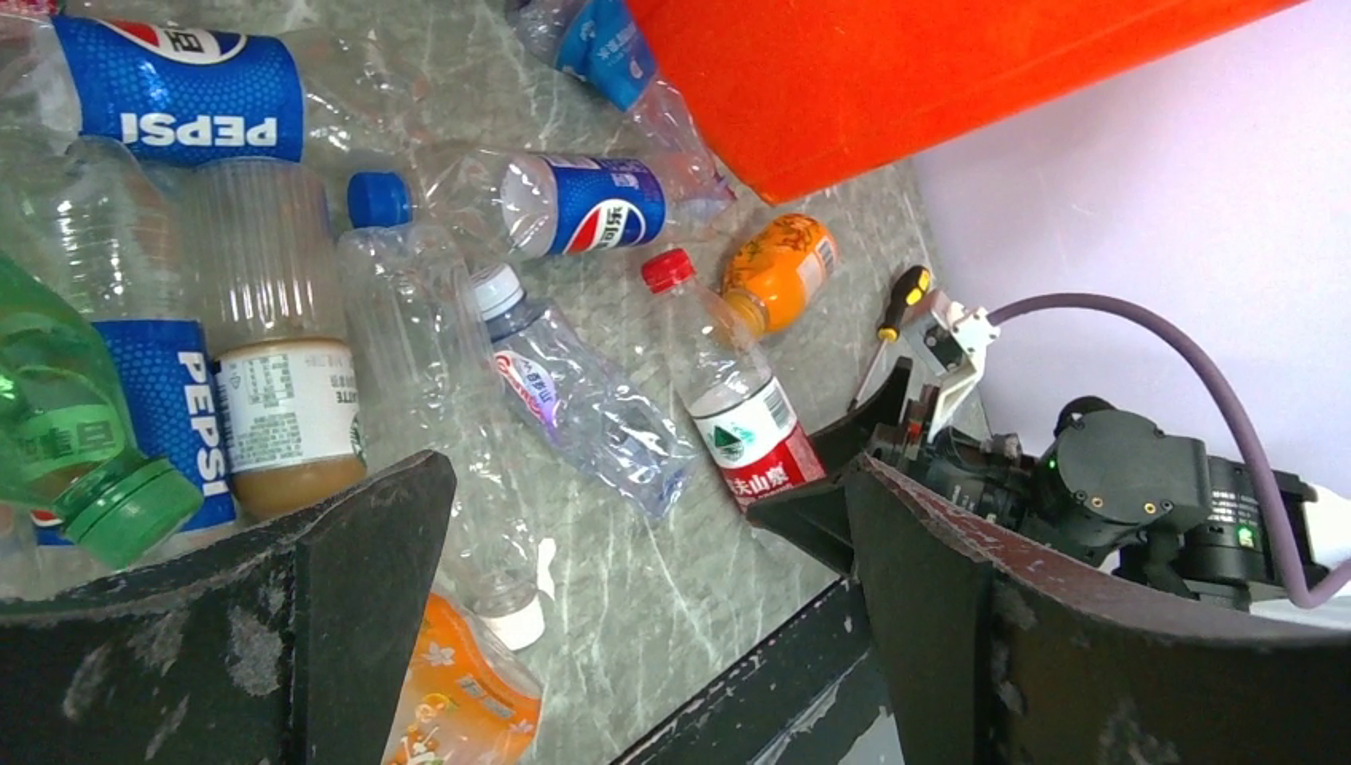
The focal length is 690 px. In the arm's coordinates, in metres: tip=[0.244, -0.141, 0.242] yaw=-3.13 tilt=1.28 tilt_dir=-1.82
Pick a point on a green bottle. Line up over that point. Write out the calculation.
Green bottle: at (77, 470)
Spot straight below the gripper: (329, 531)
Error right in the picture: about -0.094 m
Error up in the picture: about 0.005 m
Picture right, in the arm's axes = (cos(yaw), sin(yaw)) = (cos(-3.13), sin(-3.13)) = (-1.000, -0.012)
Picture up, in the arm's axes = (-sin(yaw), cos(yaw)) = (0.012, -1.000)
Move = error right * picture right + error up * picture up = -0.094 * (-1.000, -0.012) + 0.005 * (0.012, -1.000) = (0.094, -0.004) m
New position = tip + move = (0.244, -0.141) + (0.094, -0.004) = (0.338, -0.145) m
Length of the move = sqrt(0.094^2 + (-0.004)^2) = 0.094 m
Lined up to begin with (within 0.02 m)? 0.094 >= 0.02, so no
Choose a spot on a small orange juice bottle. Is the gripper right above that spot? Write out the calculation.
Small orange juice bottle: at (781, 266)
Spot straight below the gripper: (329, 531)
Error right in the picture: about 0.257 m
Error up in the picture: about 0.200 m
Picture right, in the arm's axes = (cos(yaw), sin(yaw)) = (cos(-3.13), sin(-3.13)) = (-1.000, -0.012)
Picture up, in the arm's axes = (-sin(yaw), cos(yaw)) = (0.012, -1.000)
Move = error right * picture right + error up * picture up = 0.257 * (-1.000, -0.012) + 0.200 * (0.012, -1.000) = (-0.255, -0.203) m
New position = tip + move = (0.244, -0.141) + (-0.255, -0.203) = (-0.011, -0.344) m
Length of the move = sqrt((-0.255)^2 + (-0.203)^2) = 0.326 m
Lined up (within 0.02 m)? 0.326 >= 0.02, so no
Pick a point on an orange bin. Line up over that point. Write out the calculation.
Orange bin: at (827, 83)
Spot straight below the gripper: (329, 531)
Error right in the picture: about 0.235 m
Error up in the picture: about 0.305 m
Picture right, in the arm's axes = (cos(yaw), sin(yaw)) = (cos(-3.13), sin(-3.13)) = (-1.000, -0.012)
Picture up, in the arm's axes = (-sin(yaw), cos(yaw)) = (0.012, -1.000)
Move = error right * picture right + error up * picture up = 0.235 * (-1.000, -0.012) + 0.305 * (0.012, -1.000) = (-0.231, -0.308) m
New position = tip + move = (0.244, -0.141) + (-0.231, -0.308) = (0.013, -0.449) m
Length of the move = sqrt((-0.231)^2 + (-0.308)^2) = 0.385 m
Lined up to begin with (within 0.02 m)? 0.385 >= 0.02, so no
